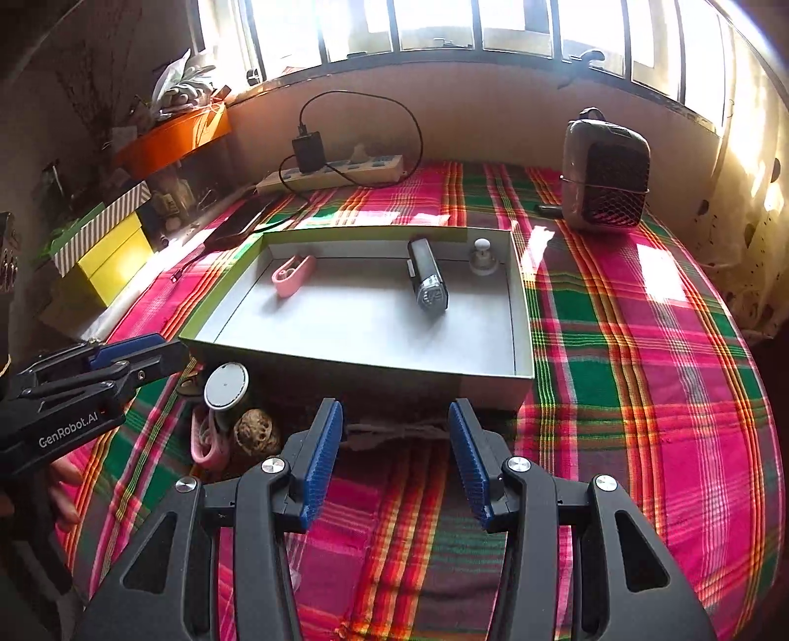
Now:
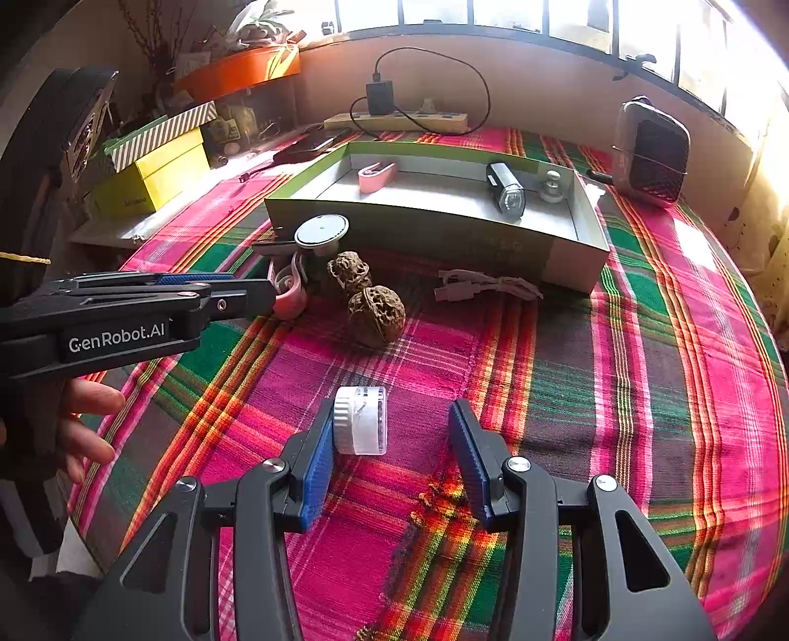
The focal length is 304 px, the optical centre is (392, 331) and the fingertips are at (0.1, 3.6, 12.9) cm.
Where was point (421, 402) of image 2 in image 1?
[329, 559]
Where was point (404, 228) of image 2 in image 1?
[305, 373]
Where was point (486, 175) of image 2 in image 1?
[406, 259]
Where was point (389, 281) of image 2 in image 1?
[299, 423]
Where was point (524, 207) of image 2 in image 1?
[448, 297]
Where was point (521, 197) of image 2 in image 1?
[442, 290]
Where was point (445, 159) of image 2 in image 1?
[365, 240]
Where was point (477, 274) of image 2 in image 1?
[378, 428]
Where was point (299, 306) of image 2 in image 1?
[222, 462]
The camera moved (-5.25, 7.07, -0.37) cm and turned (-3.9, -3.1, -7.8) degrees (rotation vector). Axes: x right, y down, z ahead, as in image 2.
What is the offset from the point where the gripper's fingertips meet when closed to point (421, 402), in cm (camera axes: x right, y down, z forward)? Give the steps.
Same point in image 1: (329, 559)
Lens distortion: too large to triangulate
Depth by eye: about 13.3 cm
Right of the camera = (x - centre x) * depth / focal length = (421 - 392) * 13.3 / 304 = 1.3 cm
Down from the camera = (y - centre y) * depth / focal length = (402 - 331) * 13.3 / 304 = 3.1 cm
Offset = (right, down, depth) - fingertips = (1.3, 3.1, 13.3) - (0.1, 3.6, 12.9) = (1.2, -0.5, 0.4) cm
Between the fingers? yes
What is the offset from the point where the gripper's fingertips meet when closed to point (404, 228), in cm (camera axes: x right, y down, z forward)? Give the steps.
Same point in image 1: (305, 373)
Lens distortion: small
With the camera's turn undone = (305, 373) rotated by (3.9, 3.1, 7.8) degrees = (320, 341)
Parallax in y = 341 - 228 = 113 px
Pixels from centre = 341 - 331 = 10 px
Depth = (focal length * move down - pixels from centre * move ahead) / parallax = (304 * 7.07 - 10 * (-0.37)) / 113 = (2149.28 - (-3.7)) / 113 = 2152.98 / 113 = 19.1 cm
Right of the camera: about 0.8 cm
Down from the camera: about -6.7 cm
Offset = (right, down, depth) - fingertips = (0.8, -6.7, 19.1) - (0.1, 3.6, 12.9) = (0.7, -10.3, 6.2) cm
Between the fingers? no
